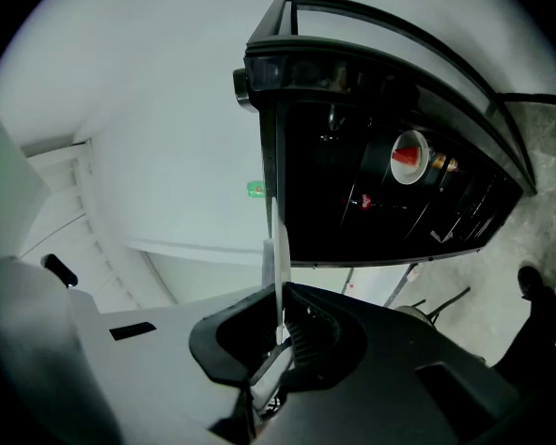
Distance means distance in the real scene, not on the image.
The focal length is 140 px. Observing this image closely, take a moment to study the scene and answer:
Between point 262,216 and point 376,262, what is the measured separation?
51.5 cm

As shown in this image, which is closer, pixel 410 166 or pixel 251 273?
pixel 410 166

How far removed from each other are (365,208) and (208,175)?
0.67m

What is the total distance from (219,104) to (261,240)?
0.68 metres

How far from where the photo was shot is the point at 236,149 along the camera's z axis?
554 millimetres

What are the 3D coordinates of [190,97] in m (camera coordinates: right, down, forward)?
(-0.399, -0.552, 0.443)

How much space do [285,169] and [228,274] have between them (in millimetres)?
1173

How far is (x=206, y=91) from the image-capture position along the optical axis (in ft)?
1.42

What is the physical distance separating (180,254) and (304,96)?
1.07m

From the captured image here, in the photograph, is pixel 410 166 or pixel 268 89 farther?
pixel 410 166

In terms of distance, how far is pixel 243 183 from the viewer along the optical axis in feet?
2.04

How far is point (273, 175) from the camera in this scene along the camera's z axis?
0.19 meters

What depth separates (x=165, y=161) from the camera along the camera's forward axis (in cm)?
59.1

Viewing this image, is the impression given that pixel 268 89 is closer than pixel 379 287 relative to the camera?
Yes

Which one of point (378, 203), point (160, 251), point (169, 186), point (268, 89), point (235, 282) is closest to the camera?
point (268, 89)

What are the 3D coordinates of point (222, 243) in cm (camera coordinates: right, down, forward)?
(-32.3, 12.4, 79.4)

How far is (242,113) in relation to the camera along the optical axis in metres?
0.48

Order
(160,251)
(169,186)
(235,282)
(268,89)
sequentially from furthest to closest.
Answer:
(235,282) > (160,251) > (169,186) > (268,89)

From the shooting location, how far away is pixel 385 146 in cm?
35.1

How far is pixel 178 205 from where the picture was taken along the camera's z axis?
0.70 m

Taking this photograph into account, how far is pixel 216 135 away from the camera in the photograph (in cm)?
52.7

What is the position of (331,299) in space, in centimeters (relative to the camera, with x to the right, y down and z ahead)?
(3.2, 4.7, 7.9)

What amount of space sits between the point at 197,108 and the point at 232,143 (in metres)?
0.24
